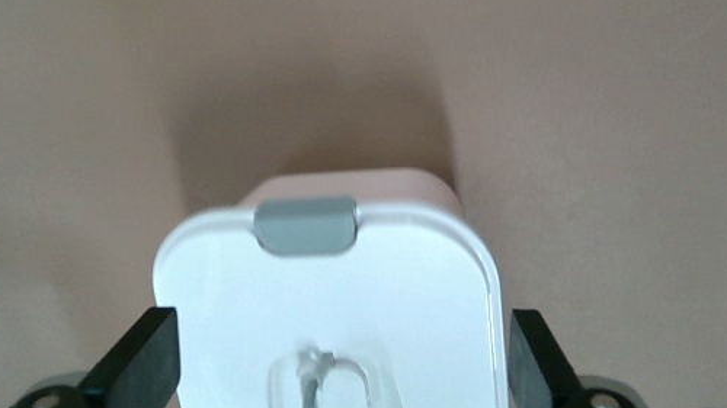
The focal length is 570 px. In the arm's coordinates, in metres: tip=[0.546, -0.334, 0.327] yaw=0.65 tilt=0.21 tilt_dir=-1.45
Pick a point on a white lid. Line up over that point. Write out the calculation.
White lid: pixel (402, 305)
Spot straight below the gripper: (407, 96)
Error right in the picture ≈ 0.004 m
Error up in the picture ≈ -0.106 m
Picture right, in the arm's axes = (cos(yaw), sin(yaw)) = (cos(0.65), sin(0.65)) = (0.796, 0.605)
Picture up, in the arm's axes = (-sin(yaw), cos(yaw)) = (-0.605, 0.796)
Move = error right × picture right + error up × picture up = 0.004 × (0.796, 0.605) + (-0.106) × (-0.605, 0.796) = (0.067, -0.082) m
New position = tip + move = (0.546, -0.334) + (0.067, -0.082) = (0.613, -0.416) m
Distance to move = √(0.067² + (-0.082)²) = 0.106 m
Lined up before moving (within 0.02 m)? 0.106 ≥ 0.02, so no
